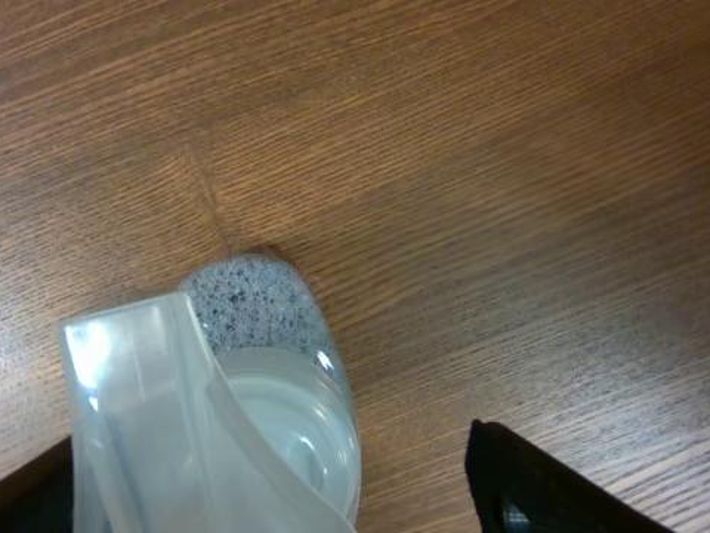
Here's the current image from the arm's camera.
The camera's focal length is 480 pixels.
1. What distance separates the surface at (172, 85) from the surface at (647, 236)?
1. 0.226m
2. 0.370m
1. 0.226m
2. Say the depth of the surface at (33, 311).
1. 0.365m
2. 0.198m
2. 0.198m
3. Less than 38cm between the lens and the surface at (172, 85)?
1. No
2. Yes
2. Yes
